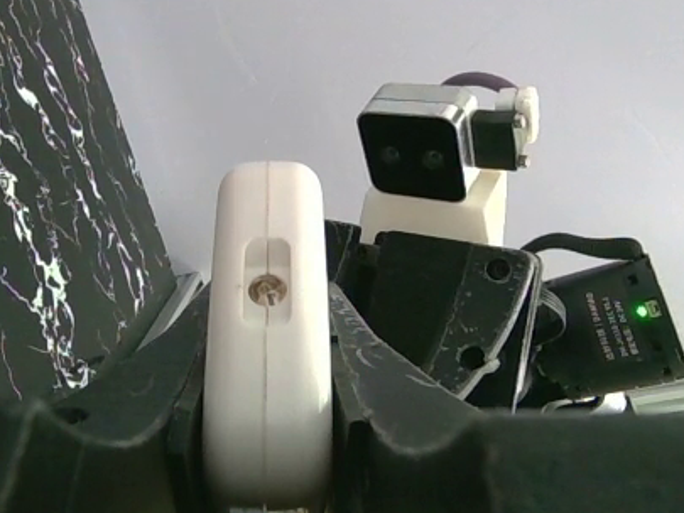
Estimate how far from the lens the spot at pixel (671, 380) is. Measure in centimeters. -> 30.1 cm
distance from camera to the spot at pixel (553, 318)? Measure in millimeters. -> 307 mm
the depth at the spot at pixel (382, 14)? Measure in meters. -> 0.730 m
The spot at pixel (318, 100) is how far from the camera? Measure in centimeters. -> 76.6 cm
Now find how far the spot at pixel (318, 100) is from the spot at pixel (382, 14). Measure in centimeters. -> 12.1 cm
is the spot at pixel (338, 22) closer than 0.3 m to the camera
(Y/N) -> N
